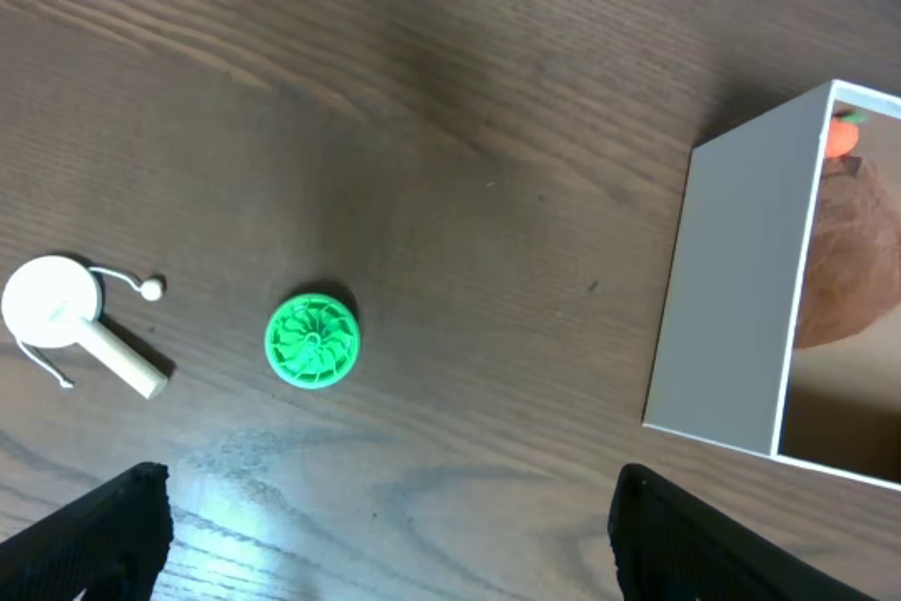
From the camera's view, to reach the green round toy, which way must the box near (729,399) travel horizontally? left
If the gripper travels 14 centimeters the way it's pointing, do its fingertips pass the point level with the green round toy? no
